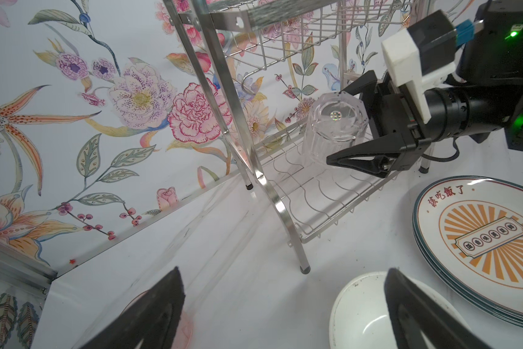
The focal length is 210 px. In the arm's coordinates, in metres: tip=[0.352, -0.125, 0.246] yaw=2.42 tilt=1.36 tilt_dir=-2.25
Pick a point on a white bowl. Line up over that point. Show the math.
White bowl: pixel (359, 316)
Where the gripper would land: below the image
Offset right in the image ≈ 0.049 m
Offset up in the image ≈ 0.035 m
Image right, in the arm's axes = (cos(yaw), sin(yaw)) = (cos(2.42), sin(2.42)) = (-0.751, 0.661)
Image up, in the arm's axes = (-sin(yaw), cos(yaw)) = (-0.661, -0.751)
Move = offset right · image right + offset up · image up = 0.049 · (-0.751, 0.661) + 0.035 · (-0.661, -0.751) = (-0.060, 0.006) m
Target = tip + move = (0.352, -0.125) + (-0.060, 0.006) = (0.292, -0.119) m
Length of the move = √((-0.060)² + 0.006²) = 0.060 m
Lined up before moving (within 0.02 m)? 0.060 ≥ 0.02, so no
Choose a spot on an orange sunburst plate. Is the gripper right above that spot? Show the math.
Orange sunburst plate: pixel (498, 243)
Where the gripper would land: below the image
Offset right in the image ≈ 0.264 m
Offset up in the image ≈ 0.115 m
Image right, in the arm's axes = (cos(yaw), sin(yaw)) = (cos(2.42), sin(2.42)) = (-0.751, 0.661)
Image up, in the arm's axes = (-sin(yaw), cos(yaw)) = (-0.661, -0.751)
Move = offset right · image right + offset up · image up = 0.264 · (-0.751, 0.661) + 0.115 · (-0.661, -0.751) = (-0.274, 0.088) m
Target = tip + move = (0.352, -0.125) + (-0.274, 0.088) = (0.078, -0.037) m
Length of the move = √((-0.274)² + 0.088²) = 0.288 m
Lined up (within 0.02 m)? 0.288 ≥ 0.02, so no
